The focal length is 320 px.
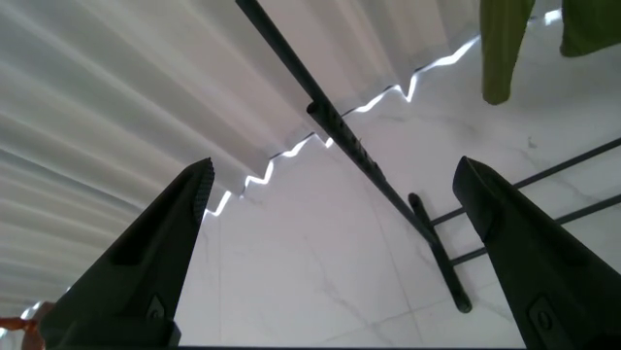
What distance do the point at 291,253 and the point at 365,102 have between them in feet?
2.430

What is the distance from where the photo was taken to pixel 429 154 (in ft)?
3.895

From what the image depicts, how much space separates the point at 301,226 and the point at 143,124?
74.9 cm

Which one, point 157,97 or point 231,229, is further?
point 231,229

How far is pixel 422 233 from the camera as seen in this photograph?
87.2cm

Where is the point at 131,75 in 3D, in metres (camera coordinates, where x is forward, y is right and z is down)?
(1.080, -0.610, -0.340)

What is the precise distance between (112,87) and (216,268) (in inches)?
34.78

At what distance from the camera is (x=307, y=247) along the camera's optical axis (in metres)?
1.285

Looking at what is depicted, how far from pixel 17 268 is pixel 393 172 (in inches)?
81.78

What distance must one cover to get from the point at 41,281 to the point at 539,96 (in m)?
2.682

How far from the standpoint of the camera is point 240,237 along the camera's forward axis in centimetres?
150.9

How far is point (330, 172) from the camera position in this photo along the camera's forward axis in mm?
1400

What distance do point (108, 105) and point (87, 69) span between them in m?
0.145

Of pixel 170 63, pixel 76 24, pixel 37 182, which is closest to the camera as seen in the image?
pixel 76 24

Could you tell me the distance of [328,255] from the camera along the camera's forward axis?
1.217 m

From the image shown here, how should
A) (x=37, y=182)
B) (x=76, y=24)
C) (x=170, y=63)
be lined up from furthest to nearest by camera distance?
(x=37, y=182)
(x=170, y=63)
(x=76, y=24)

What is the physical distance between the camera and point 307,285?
1.206m

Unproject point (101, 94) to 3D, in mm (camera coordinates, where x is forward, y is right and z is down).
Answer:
(1098, -727, -279)

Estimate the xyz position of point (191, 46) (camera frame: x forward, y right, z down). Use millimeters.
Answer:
(1054, -392, -429)

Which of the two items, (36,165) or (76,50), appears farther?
(36,165)

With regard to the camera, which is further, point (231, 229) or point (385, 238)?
point (231, 229)

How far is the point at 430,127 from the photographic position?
1.236 meters

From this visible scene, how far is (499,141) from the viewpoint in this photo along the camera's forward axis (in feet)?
3.506
